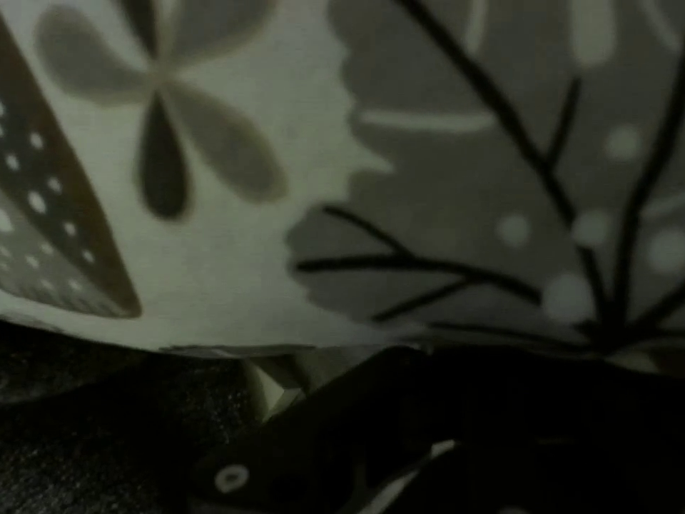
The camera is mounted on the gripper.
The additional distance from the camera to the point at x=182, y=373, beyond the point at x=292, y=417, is 6.7 inches.
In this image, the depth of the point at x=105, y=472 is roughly 9.3 inches.
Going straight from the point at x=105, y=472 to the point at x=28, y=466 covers 1.1 inches.
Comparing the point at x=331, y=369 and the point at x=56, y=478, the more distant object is the point at x=331, y=369.
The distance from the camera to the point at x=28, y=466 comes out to 9.0 inches.
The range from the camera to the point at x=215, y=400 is 10.7 inches.
